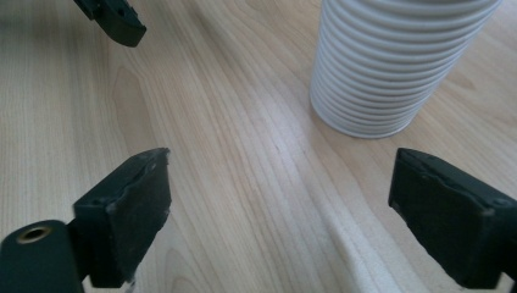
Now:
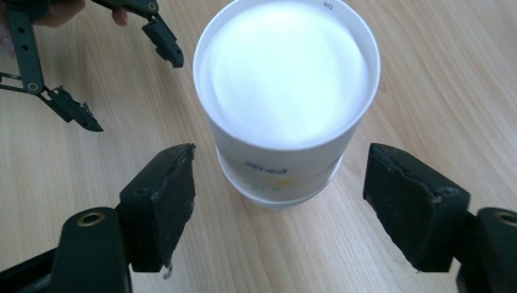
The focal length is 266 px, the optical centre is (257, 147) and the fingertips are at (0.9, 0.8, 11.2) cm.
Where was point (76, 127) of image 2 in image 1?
[86, 77]
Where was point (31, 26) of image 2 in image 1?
out of view
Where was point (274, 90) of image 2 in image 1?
out of view
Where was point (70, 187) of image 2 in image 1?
[71, 141]
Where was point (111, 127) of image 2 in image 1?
[133, 72]
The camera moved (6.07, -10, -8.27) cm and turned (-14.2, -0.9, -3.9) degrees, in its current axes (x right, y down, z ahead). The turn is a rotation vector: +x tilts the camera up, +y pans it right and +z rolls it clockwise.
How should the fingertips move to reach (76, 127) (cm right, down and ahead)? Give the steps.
Same point in image 1: (86, 77)
Lens distortion: small
With the camera's turn undone = (86, 77) rotated by (14.2, 0.9, 3.9) degrees = (81, -12)
Shift in y = -12 − 127 = -139 px
Pixels from centre = -12 − 147 = -159 px
Depth = (focal length × move down − pixels from centre × move ahead) ÷ shift = (266 × (-10) − (-159) × (-8.27)) ÷ (-139) = (-2660 − 1314.93) ÷ (-139) = -3974.93 ÷ (-139) = 28.6 cm
Right of the camera ≈ -19.7 cm
Down from the camera ≈ -2.1 cm
Offset = (right, down, depth) − fingertips = (-19.7, -2.1, 28.6) − (0.9, 0.8, 11.2) = (-20.6, -2.9, 17.4) cm
Is that point where the fingertips would close? no
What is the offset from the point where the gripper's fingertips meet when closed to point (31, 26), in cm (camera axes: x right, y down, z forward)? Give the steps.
Same point in image 1: out of view, so can't triangulate
Depth by eye ≈ 16.7 cm
Right of the camera ≈ -14.4 cm
Down from the camera ≈ -7.7 cm
Offset = (right, down, depth) − fingertips = (-14.4, -7.7, 16.7) − (0.9, 0.8, 11.2) = (-15.3, -8.5, 5.5) cm
Is that point where the fingertips would close? no
